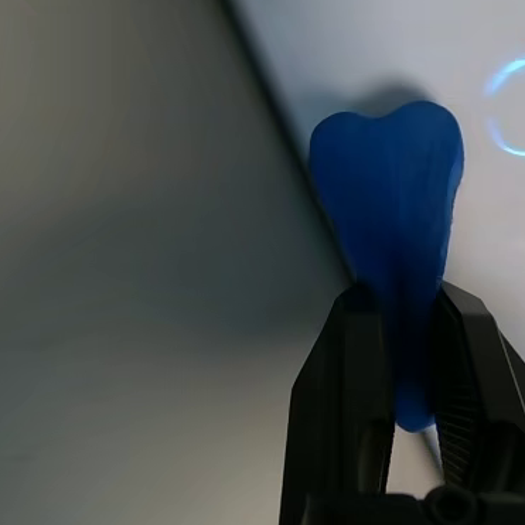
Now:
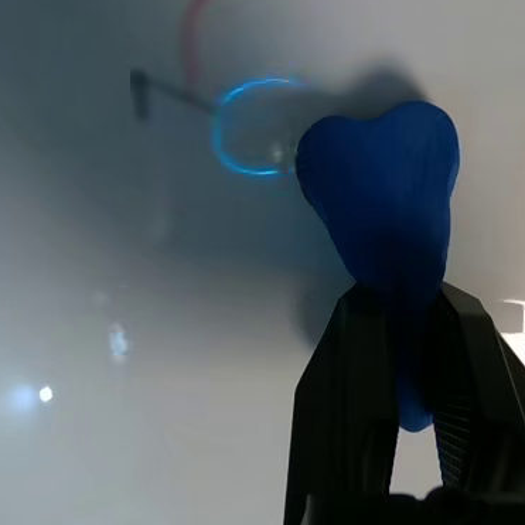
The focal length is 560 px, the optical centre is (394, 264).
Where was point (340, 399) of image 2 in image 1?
on the gripper
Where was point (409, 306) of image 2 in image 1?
moved
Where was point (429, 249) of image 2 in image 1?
moved
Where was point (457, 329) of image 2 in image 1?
on the gripper
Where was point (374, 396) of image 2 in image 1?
on the gripper
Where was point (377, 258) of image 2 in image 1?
moved
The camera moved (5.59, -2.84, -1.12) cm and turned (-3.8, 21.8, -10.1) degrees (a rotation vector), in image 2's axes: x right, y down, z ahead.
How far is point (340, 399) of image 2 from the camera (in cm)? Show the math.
Same point in image 1: it moves with the camera, so can't triangulate
Depth by eye ~ 8.9 cm
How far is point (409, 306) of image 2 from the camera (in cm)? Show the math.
Same point in image 1: it moved, so can't triangulate
Depth by eye ~ 12.7 cm
